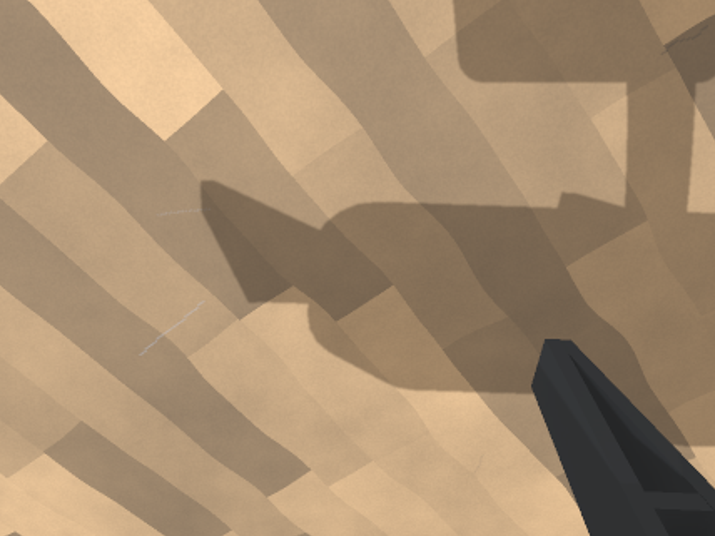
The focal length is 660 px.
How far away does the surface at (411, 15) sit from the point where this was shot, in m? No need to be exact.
0.16 meters.
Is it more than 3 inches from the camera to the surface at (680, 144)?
Yep.
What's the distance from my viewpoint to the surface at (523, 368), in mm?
223 millimeters.
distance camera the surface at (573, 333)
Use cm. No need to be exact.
22 centimeters.
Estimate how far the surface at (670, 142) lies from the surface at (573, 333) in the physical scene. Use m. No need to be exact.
0.06 meters.
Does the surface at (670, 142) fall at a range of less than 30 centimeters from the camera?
Yep.
